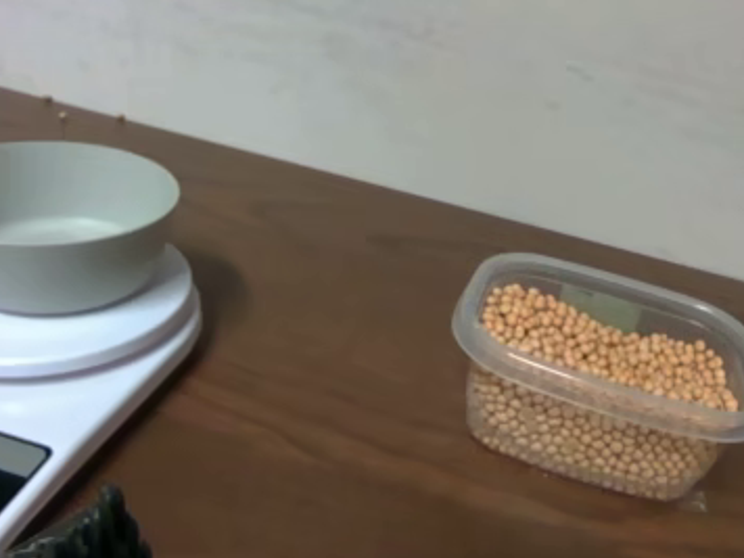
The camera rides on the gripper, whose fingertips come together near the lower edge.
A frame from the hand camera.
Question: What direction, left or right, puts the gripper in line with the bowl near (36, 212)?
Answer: left

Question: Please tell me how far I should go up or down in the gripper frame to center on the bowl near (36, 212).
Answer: down 4.1 cm

